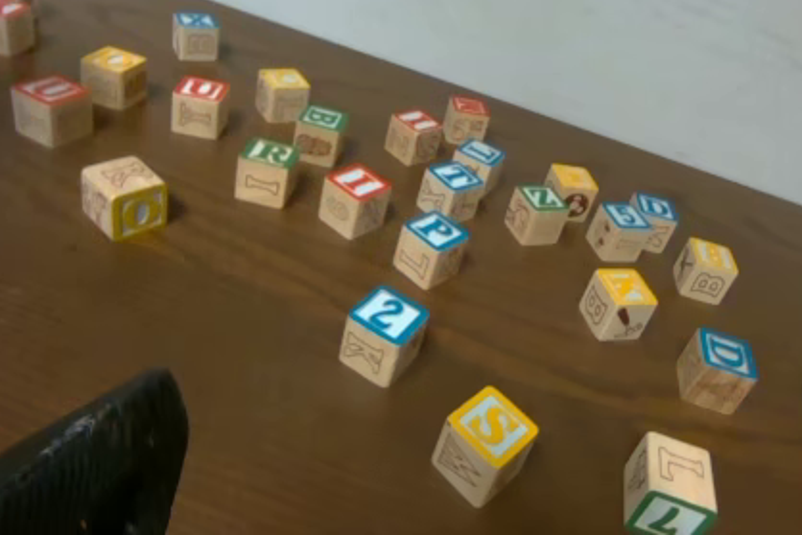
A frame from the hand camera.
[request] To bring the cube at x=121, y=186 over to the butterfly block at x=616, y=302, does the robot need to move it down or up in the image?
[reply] down
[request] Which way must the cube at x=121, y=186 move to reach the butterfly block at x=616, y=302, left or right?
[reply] right
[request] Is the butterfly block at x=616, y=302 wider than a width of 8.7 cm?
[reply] no
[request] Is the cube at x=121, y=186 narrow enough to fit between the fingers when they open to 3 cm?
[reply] no
